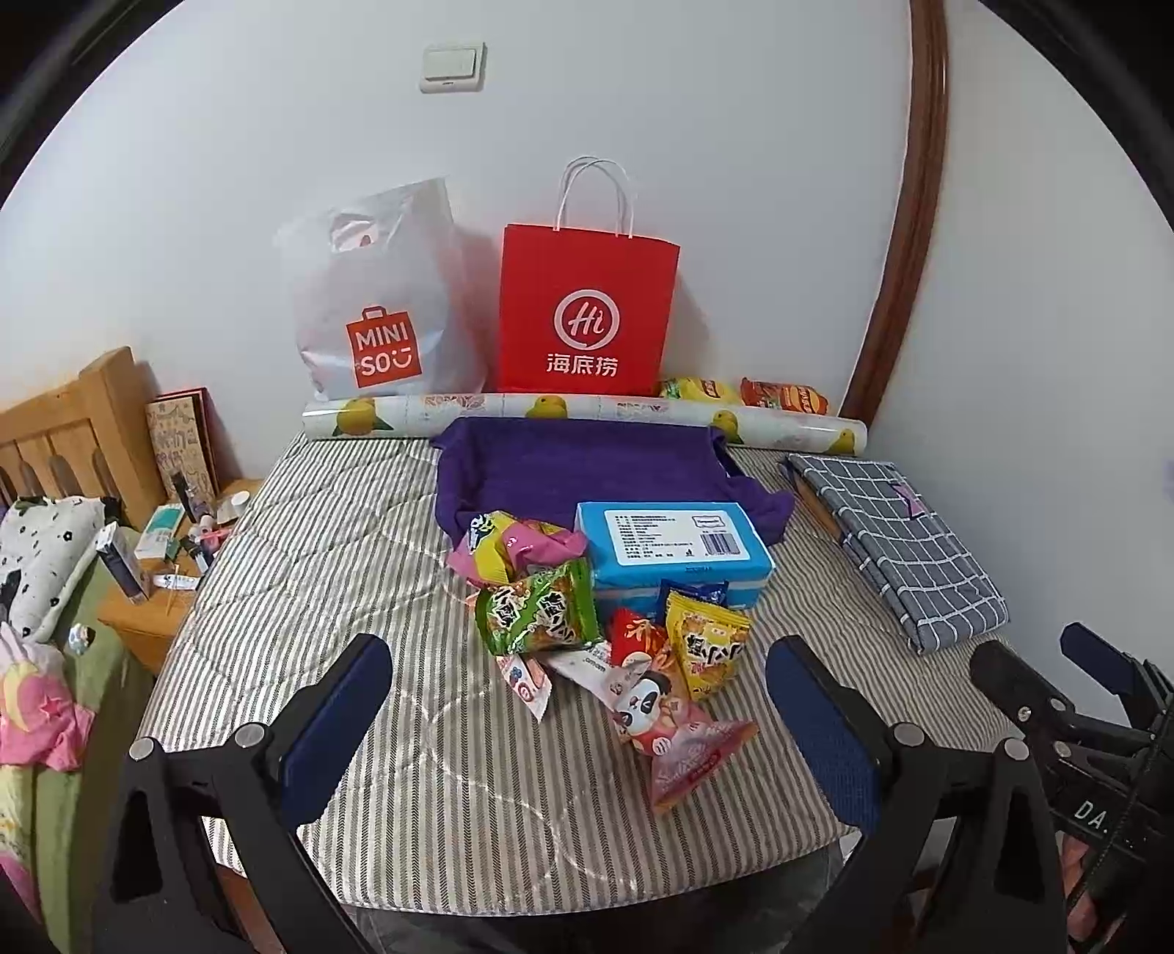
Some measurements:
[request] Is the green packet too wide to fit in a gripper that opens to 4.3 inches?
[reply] No.
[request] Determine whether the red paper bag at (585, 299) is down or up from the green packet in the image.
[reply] Up.
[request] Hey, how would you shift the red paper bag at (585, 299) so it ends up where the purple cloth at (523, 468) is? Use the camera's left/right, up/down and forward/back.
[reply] Left by 2.8 inches, down by 8.6 inches and back by 0.5 inches.
